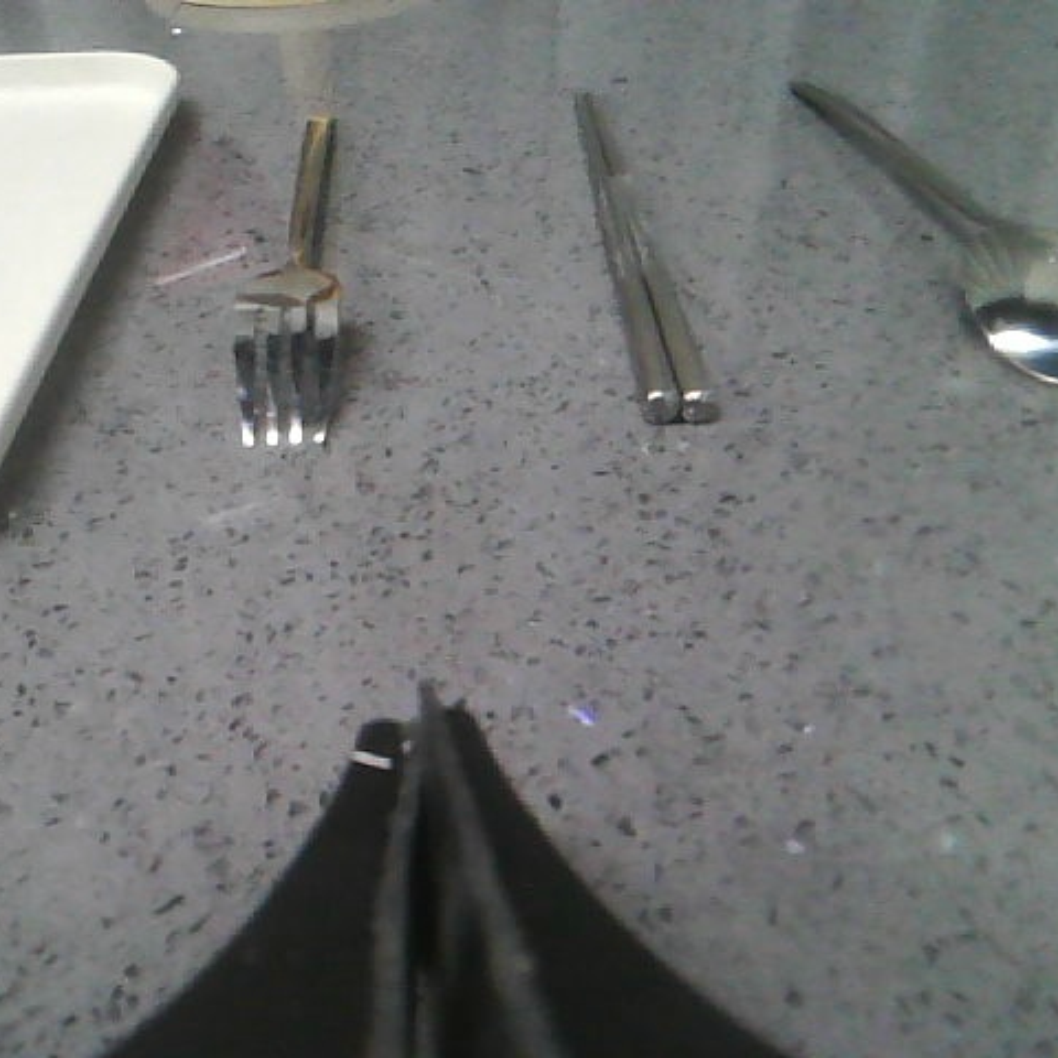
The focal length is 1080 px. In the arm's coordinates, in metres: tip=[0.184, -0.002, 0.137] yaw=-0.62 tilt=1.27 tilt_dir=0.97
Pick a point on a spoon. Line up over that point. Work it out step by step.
Spoon: pixel (1006, 254)
Going straight down, the gripper lands at: (451, 955)
Offset right in the picture ≈ 0.133 m
Offset up in the picture ≈ 0.161 m
Picture right, in the arm's axes = (cos(yaw), sin(yaw)) = (cos(-0.62), sin(-0.62)) = (0.814, -0.581)
Picture up, in the arm's axes = (-sin(yaw), cos(yaw)) = (0.581, 0.814)
Move = offset right × picture right + offset up × picture up = 0.133 × (0.814, -0.581) + 0.161 × (0.581, 0.814) = (0.202, 0.054) m
New position = tip + move = (0.184, -0.002) + (0.202, 0.054) = (0.386, 0.052) m
Length of the move = √(0.202² + 0.054²) = 0.209 m
Lined up before the move (within 0.02 m)? 0.209 ≥ 0.02, so no
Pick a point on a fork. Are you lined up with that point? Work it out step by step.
Fork: pixel (289, 309)
Going straight down, the gripper lands at: (451, 955)
Offset right in the picture ≈ -0.028 m
Offset up in the picture ≈ 0.130 m
Picture right, in the arm's axes = (cos(yaw), sin(yaw)) = (cos(-0.62), sin(-0.62)) = (0.814, -0.581)
Picture up, in the arm's axes = (-sin(yaw), cos(yaw)) = (0.581, 0.814)
Move = offset right × picture right + offset up × picture up = -0.028 × (0.814, -0.581) + 0.130 × (0.581, 0.814) = (0.053, 0.122) m
New position = tip + move = (0.184, -0.002) + (0.053, 0.122) = (0.237, 0.120) m
Length of the move = √(0.053² + 0.122²) = 0.133 m
Lined up (within 0.02 m)? 0.133 ≥ 0.02, so no
